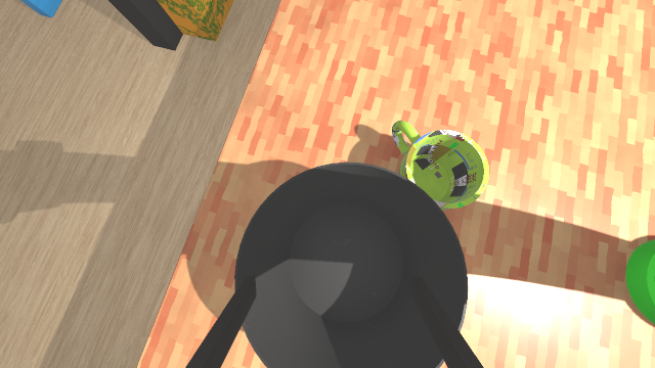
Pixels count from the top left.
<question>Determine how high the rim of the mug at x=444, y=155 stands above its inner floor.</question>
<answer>5.6 cm</answer>
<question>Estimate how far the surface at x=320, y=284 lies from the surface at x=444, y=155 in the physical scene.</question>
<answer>18.7 cm</answer>
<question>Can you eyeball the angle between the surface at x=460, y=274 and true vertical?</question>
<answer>12 deg</answer>
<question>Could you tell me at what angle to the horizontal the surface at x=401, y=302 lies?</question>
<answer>73 deg</answer>
